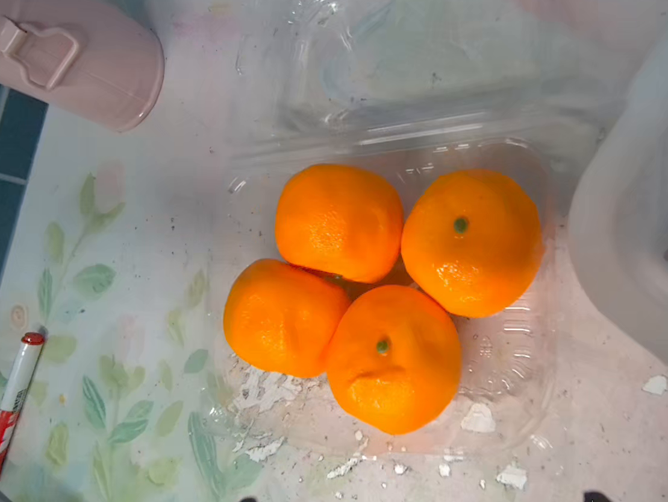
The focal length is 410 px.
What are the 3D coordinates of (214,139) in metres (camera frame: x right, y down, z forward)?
(-0.095, -0.086, 0.374)

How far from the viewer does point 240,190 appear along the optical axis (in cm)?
35.3

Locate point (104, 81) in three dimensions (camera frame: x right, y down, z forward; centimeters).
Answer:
(-17.4, -12.2, 36.8)

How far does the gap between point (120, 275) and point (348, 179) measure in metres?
0.267

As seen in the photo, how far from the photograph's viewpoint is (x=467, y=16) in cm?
27.6

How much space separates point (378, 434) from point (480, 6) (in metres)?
0.279

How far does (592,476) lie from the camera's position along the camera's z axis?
0.660ft

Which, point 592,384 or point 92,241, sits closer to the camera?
point 592,384

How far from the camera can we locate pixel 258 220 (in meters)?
0.340

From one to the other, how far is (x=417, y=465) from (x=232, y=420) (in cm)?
15.0

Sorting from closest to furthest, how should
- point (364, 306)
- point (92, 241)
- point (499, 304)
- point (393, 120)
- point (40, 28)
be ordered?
point (499, 304), point (364, 306), point (393, 120), point (40, 28), point (92, 241)

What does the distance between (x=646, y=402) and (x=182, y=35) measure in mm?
448

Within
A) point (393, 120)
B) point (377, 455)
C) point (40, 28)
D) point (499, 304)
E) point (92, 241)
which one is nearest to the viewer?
point (499, 304)

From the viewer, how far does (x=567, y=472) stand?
0.682 ft

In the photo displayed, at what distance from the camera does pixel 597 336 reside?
21.0 centimetres

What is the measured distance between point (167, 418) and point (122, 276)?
5.02 inches

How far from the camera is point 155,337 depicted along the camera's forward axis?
37.6 centimetres

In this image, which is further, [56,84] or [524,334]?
[56,84]

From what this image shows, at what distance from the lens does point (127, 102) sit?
39.4cm

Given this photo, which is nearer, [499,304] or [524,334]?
[499,304]

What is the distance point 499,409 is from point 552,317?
62mm

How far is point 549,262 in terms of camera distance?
0.228 metres

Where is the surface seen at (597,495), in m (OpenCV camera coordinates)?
(0.059, 0.052, 0.080)
